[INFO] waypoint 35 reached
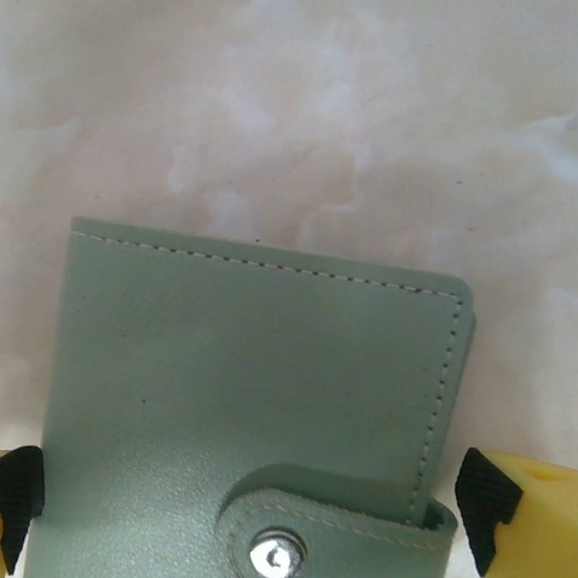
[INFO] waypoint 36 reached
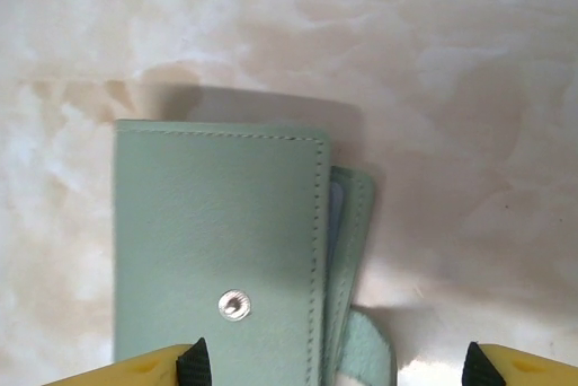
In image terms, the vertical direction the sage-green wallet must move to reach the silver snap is down.
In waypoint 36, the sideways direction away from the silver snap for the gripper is right.
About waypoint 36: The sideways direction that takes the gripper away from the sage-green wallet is right.
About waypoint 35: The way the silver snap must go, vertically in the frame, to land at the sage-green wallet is up.
